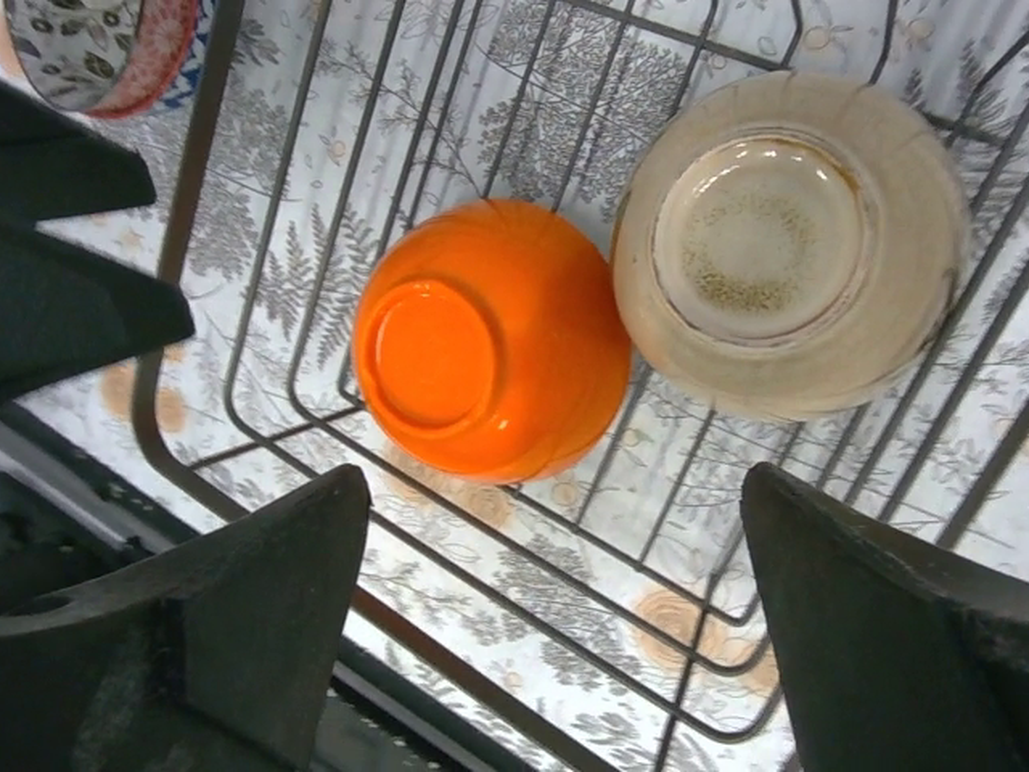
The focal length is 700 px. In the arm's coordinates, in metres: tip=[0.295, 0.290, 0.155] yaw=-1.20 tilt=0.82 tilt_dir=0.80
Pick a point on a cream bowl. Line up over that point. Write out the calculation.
Cream bowl: at (790, 234)
Going straight down, the gripper lands at: (710, 388)
Error right in the picture ≈ 0.038 m
Error up in the picture ≈ 0.055 m
Picture right, in the arm's axes = (cos(yaw), sin(yaw)) = (cos(-1.20), sin(-1.20)) = (0.362, -0.932)
Picture up, in the arm's axes = (-sin(yaw), cos(yaw)) = (0.932, 0.362)
Move = error right · picture right + error up · picture up = 0.038 · (0.362, -0.932) + 0.055 · (0.932, 0.362) = (0.065, -0.016) m
New position = tip + move = (0.295, 0.290) + (0.065, -0.016) = (0.360, 0.274) m
Distance to move = √(0.065² + (-0.016)²) = 0.067 m
Already lined up (within 0.02 m)? 0.067 ≥ 0.02, so no
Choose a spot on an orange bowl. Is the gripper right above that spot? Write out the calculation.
Orange bowl: at (492, 349)
Going straight down, the gripper lands at: (710, 388)
Error right in the picture ≈ -0.059 m
Error up in the picture ≈ 0.021 m
Picture right, in the arm's axes = (cos(yaw), sin(yaw)) = (cos(-1.20), sin(-1.20)) = (0.362, -0.932)
Picture up, in the arm's axes = (-sin(yaw), cos(yaw)) = (0.932, 0.362)
Move = error right · picture right + error up · picture up = -0.059 · (0.362, -0.932) + 0.021 · (0.932, 0.362) = (-0.002, 0.063) m
New position = tip + move = (0.295, 0.290) + (-0.002, 0.063) = (0.293, 0.353) m
Distance to move = √((-0.002)² + 0.063²) = 0.063 m
Lined up (within 0.02 m)? 0.063 ≥ 0.02, so no
